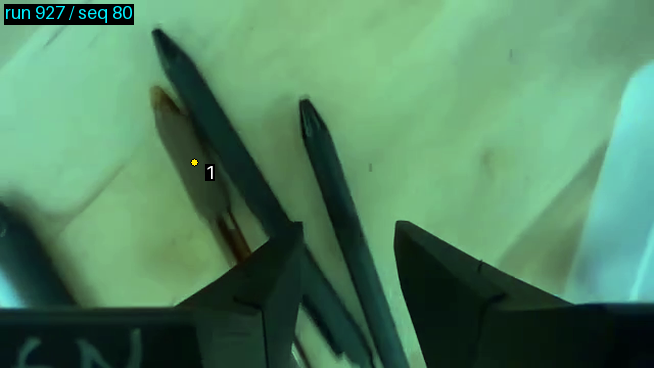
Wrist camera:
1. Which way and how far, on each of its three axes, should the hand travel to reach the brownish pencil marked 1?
5.5 centimeters left; 2.4 centimeters up; 1.2 centimeters forward
